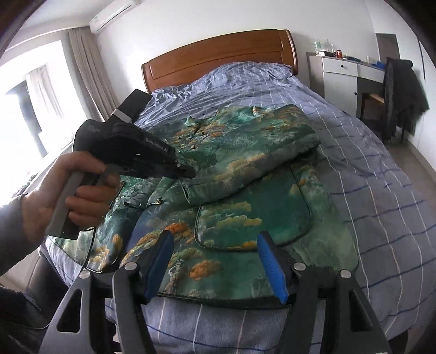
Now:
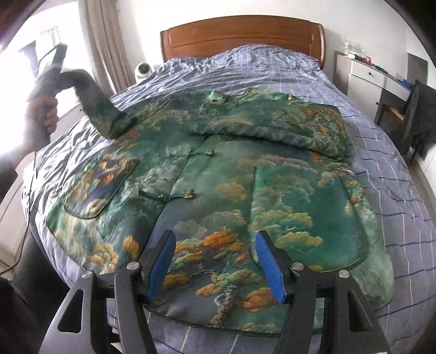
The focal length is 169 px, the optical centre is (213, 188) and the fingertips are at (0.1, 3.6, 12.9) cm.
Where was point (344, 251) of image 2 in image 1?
[283, 227]
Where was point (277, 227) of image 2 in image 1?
[218, 215]
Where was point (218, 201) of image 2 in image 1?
[179, 203]
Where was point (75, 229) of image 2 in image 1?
[80, 240]
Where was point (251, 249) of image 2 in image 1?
[197, 233]
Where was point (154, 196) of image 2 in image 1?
[135, 206]
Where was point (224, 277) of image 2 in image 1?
[176, 255]
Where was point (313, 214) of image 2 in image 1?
[256, 202]
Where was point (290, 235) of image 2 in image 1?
[228, 219]
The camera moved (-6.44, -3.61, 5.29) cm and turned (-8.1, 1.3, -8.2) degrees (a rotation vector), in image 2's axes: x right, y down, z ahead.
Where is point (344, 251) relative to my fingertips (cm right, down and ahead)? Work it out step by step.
In image 1: (283, 227)
Lens distortion: too large to triangulate
Depth ≈ 12.3 cm
Right of the camera ≈ 13.2 cm
Down from the camera ≈ 6.4 cm
From the fingertips = (right, down, depth) - fingertips = (13.2, 6.4, 12.3) - (0.1, 3.6, 12.9) = (13.1, 2.8, -0.6) cm
If I closed now, would that point be between the fingertips? no
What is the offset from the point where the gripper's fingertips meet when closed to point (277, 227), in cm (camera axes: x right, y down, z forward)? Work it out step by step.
In image 1: (218, 215)
Lens distortion: too large to triangulate
Depth ≈ 15.9 cm
Right of the camera ≈ 6.5 cm
Down from the camera ≈ 4.0 cm
From the fingertips = (right, down, depth) - fingertips = (6.5, 4.0, 15.9) - (0.1, 3.6, 12.9) = (6.4, 0.4, 3.0) cm
If I closed now, would that point be between the fingertips? no
